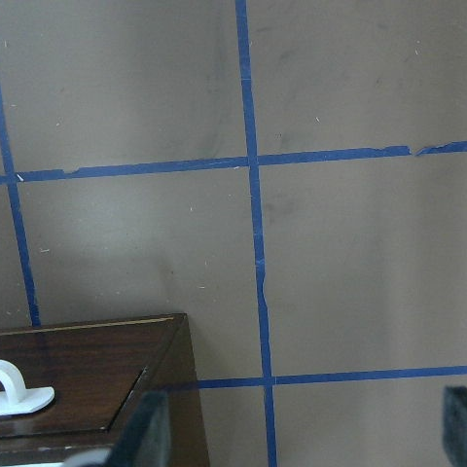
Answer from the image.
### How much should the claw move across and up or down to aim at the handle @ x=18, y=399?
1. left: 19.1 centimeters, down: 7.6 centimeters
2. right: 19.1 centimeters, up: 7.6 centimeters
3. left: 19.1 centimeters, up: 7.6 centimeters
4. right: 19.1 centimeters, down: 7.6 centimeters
1

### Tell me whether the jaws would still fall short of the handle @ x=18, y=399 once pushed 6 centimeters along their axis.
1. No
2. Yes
2

